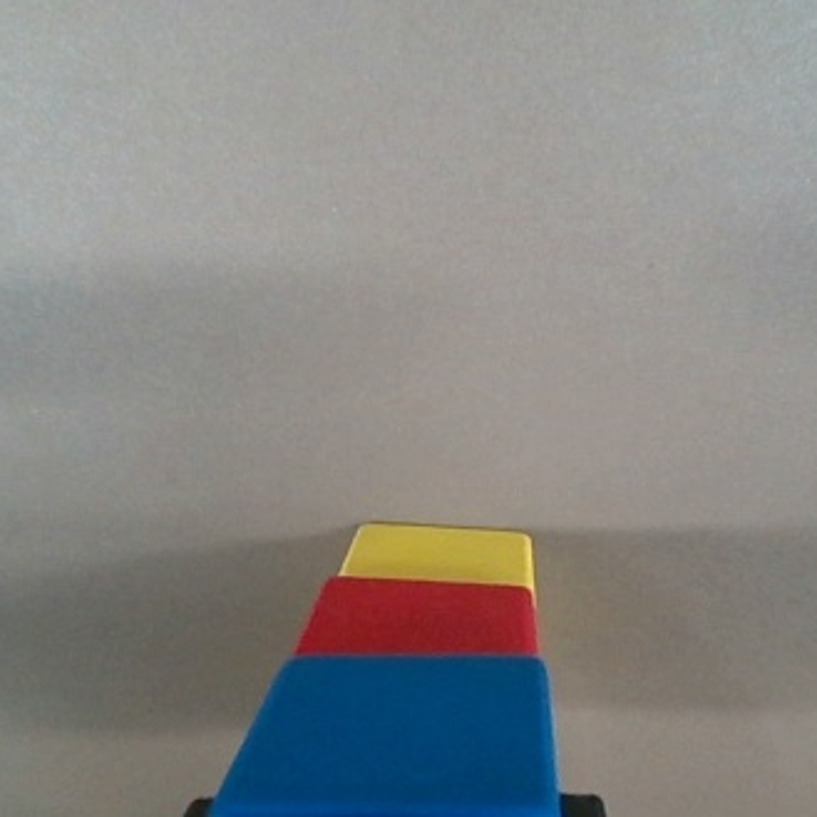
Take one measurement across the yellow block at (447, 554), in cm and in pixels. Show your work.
Real span ≈ 4.8 cm
Opposite edges: (350, 546), (531, 562)
Span in the image = √((531 - 350)² + (562 - 546)²) = 182 px
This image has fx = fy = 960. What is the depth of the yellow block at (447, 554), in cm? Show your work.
Distance = focal length × real span / span in the image = 960 × 4.8 / 182 = 25.3 cm
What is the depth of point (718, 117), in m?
0.238
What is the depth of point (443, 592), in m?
0.215
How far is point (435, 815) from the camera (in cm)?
13.1
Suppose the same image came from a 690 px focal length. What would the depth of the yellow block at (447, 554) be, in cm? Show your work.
Distance = focal length × real span / span in the image = 690 × 4.8 / 182 = 18.2 cm
